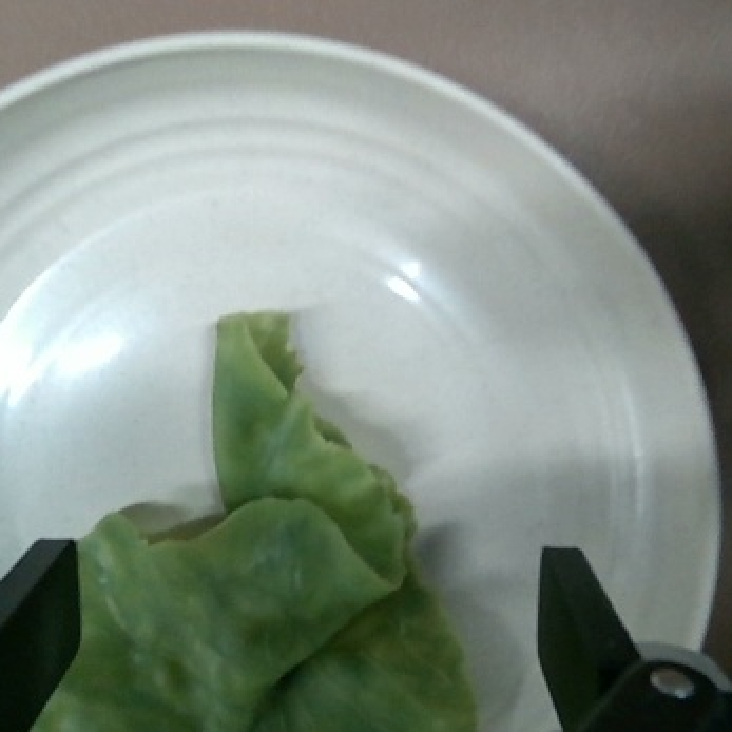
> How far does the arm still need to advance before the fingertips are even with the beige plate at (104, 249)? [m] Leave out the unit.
0.022
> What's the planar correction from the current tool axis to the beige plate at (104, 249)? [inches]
left 1.8, then up 2.6
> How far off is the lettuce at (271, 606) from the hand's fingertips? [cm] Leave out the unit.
0.9
